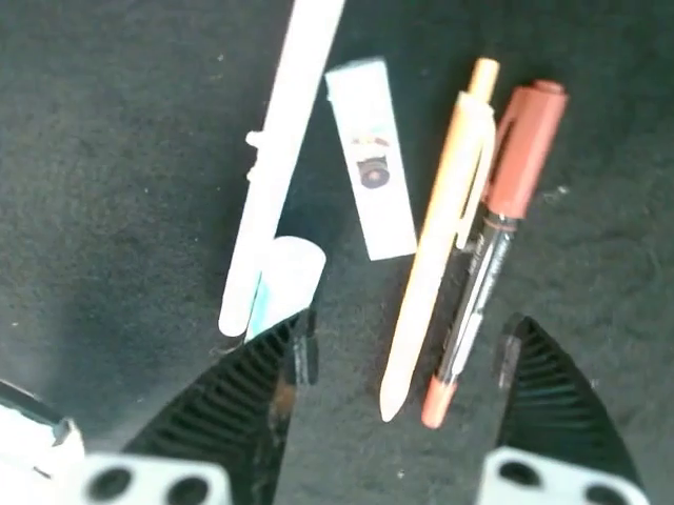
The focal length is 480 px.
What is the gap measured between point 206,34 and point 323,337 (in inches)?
4.80

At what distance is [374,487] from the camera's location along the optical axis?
0.796 ft

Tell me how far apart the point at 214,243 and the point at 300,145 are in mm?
53

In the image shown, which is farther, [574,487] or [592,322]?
[592,322]

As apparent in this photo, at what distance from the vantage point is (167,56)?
15.3 centimetres

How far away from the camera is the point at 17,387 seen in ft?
0.692

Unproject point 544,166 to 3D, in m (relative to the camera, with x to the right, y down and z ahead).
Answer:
(0.075, -0.029, 0.171)

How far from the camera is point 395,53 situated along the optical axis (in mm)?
153

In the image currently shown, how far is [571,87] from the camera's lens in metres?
0.159

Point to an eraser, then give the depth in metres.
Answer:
(369, 175), 0.168 metres

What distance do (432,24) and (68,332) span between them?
182 mm

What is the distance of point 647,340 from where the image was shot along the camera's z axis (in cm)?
20.6

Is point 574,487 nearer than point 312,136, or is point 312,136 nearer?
point 574,487

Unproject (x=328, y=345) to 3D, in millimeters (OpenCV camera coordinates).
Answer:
(-3, 42, 203)

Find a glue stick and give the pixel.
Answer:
(285, 282)

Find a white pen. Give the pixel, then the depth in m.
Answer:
(281, 158), 0.154 m

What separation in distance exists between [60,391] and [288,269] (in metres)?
0.124

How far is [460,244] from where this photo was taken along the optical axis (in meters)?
0.179

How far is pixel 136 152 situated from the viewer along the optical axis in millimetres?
166

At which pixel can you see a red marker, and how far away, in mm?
(497, 225), 169 mm

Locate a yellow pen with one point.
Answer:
(442, 237)
